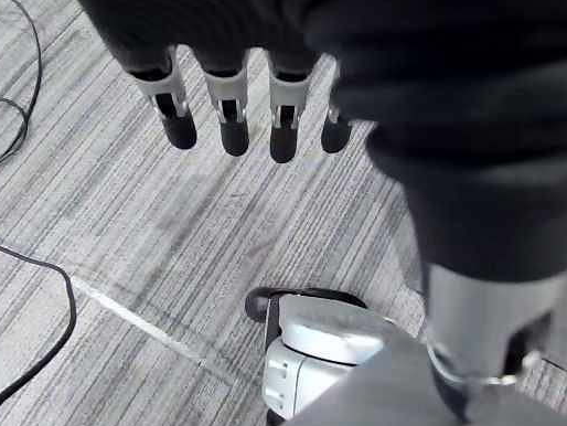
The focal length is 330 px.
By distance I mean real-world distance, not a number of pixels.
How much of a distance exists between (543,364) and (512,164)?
62.5cm

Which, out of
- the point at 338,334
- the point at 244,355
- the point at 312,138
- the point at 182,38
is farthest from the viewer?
the point at 312,138

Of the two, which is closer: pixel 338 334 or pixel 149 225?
pixel 338 334

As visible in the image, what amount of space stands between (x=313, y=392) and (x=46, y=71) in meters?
0.738

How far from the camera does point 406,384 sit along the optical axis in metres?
0.171

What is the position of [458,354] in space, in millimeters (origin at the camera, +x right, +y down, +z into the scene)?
(59, 48, 113)

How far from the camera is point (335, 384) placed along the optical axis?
0.578 ft

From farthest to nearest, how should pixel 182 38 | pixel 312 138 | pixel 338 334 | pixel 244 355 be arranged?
1. pixel 312 138
2. pixel 244 355
3. pixel 338 334
4. pixel 182 38

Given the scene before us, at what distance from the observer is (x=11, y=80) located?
2.047 ft

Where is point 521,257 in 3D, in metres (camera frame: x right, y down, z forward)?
(0.056, 0.011, 0.079)

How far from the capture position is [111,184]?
574mm

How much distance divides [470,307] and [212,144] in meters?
0.564

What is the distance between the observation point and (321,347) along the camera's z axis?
0.265 meters

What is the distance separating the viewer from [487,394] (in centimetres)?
12.2

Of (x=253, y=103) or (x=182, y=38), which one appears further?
(x=253, y=103)

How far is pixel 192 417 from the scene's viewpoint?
0.471 metres

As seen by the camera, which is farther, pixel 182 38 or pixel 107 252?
pixel 107 252

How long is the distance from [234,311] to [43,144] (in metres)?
0.457

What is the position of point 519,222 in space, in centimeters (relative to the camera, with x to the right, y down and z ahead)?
(5.1, 0.2, 7.2)

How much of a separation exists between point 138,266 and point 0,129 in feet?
1.216

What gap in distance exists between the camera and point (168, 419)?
0.469 m

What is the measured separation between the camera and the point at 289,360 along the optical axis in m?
0.268

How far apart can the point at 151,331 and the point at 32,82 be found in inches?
20.72
